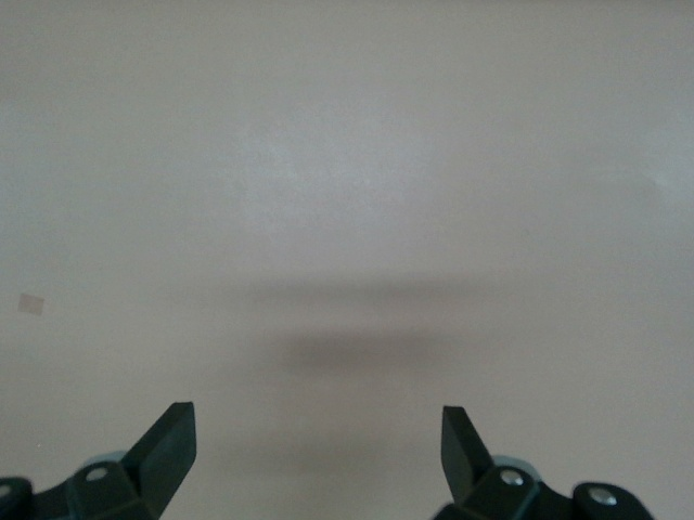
**Is the surface at (65, 295) nearer than 20 cm to the camera or not?
A: No B: Yes**
A

**For this image, determine the depth of the surface at (408, 332).
A: 83.9 cm B: 37.7 cm C: 125.3 cm D: 56.2 cm**
D

**Estimate the distance from the camera to the surface at (229, 456).
A: 57.0 cm B: 243.9 cm C: 117.9 cm**
A

**Please tell me the depth of the surface at (121, 24) as seen from the camera.
A: 51.2 cm B: 81.0 cm C: 128.0 cm**
A

**distance from camera to the surface at (259, 399)?
A: 56.3 cm B: 79.8 cm**
A

